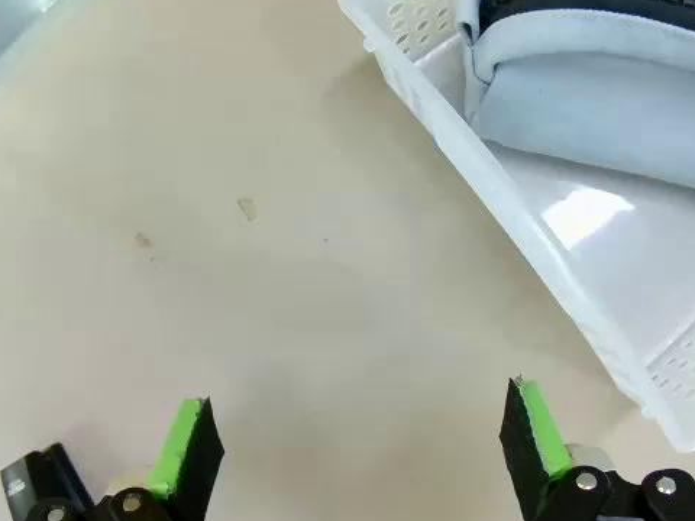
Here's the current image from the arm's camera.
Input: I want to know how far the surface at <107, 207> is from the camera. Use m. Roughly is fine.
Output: about 0.27 meters
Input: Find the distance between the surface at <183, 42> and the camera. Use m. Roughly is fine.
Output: about 0.28 meters
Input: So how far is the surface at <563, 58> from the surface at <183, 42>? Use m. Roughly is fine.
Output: about 0.21 meters
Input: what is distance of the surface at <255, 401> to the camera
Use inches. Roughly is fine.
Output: about 10 inches
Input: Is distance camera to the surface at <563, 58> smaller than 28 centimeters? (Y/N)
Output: Y
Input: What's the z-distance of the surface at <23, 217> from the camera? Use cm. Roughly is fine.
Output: about 28 centimeters
